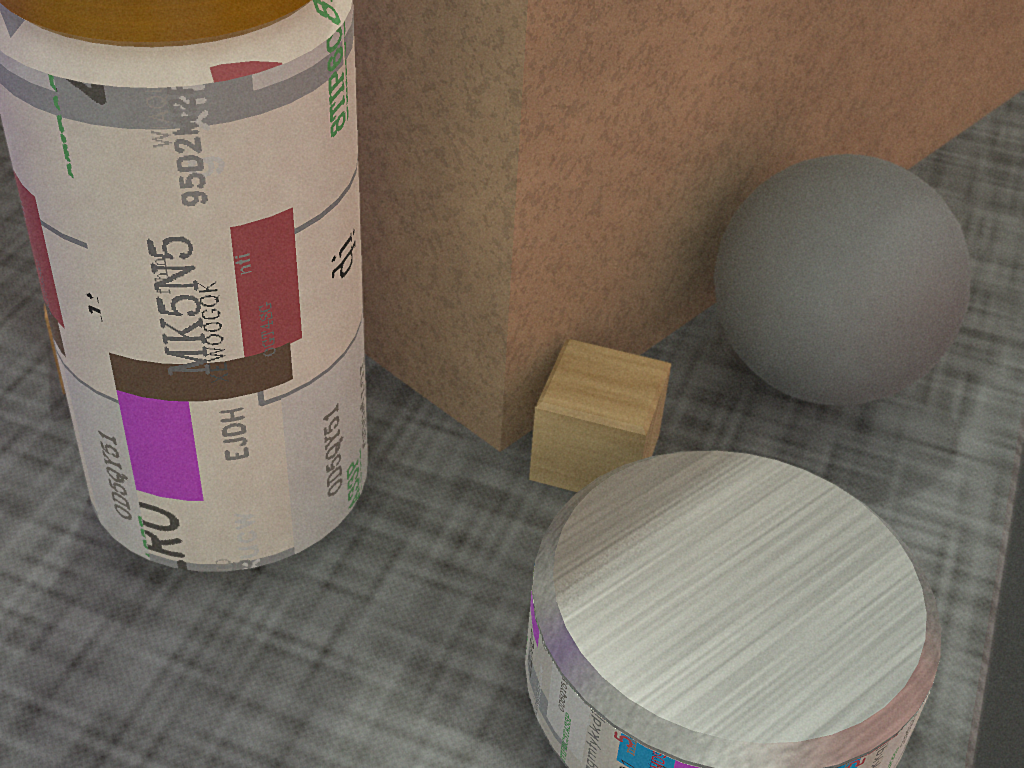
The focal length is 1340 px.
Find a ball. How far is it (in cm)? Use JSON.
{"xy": [842, 279], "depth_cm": 32.7}
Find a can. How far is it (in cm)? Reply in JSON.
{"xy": [727, 621], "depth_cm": 27.1}
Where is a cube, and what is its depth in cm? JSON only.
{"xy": [596, 414], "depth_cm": 32.5}
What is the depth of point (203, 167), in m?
0.239
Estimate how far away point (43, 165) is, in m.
0.244
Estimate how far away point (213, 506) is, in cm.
29.6
